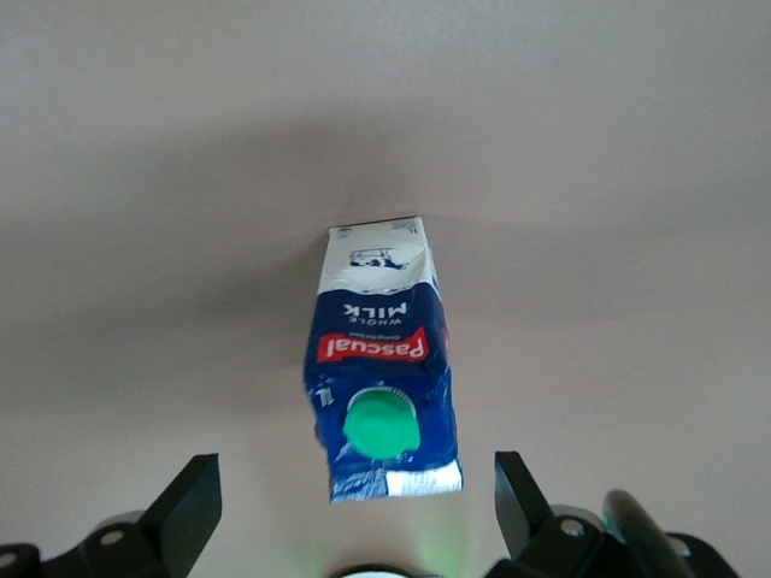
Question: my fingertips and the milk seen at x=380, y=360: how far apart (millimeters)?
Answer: 71 millimeters

